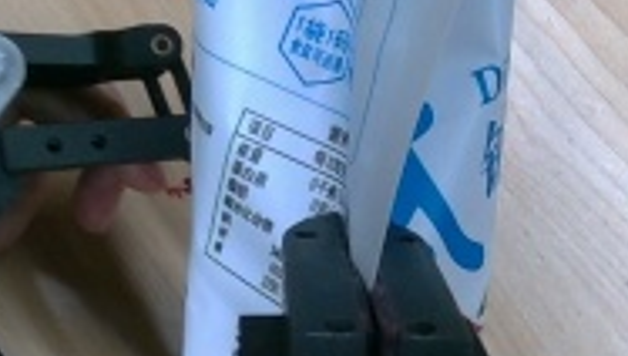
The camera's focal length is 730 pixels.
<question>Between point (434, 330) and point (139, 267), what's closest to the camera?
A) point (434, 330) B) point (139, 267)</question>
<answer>A) point (434, 330)</answer>
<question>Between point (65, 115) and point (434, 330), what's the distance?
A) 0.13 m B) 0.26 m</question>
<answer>A) 0.13 m</answer>
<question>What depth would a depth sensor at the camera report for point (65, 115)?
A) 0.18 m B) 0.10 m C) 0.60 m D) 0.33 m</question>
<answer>A) 0.18 m</answer>
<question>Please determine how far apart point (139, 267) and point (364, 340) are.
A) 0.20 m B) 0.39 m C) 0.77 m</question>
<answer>A) 0.20 m</answer>
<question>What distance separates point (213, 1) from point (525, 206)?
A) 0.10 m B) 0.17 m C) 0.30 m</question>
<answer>B) 0.17 m</answer>
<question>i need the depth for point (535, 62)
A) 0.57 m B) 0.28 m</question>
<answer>B) 0.28 m</answer>
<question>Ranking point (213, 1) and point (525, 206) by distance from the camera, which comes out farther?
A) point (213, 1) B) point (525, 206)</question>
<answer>B) point (525, 206)</answer>
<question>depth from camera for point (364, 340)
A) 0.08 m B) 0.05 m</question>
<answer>A) 0.08 m</answer>
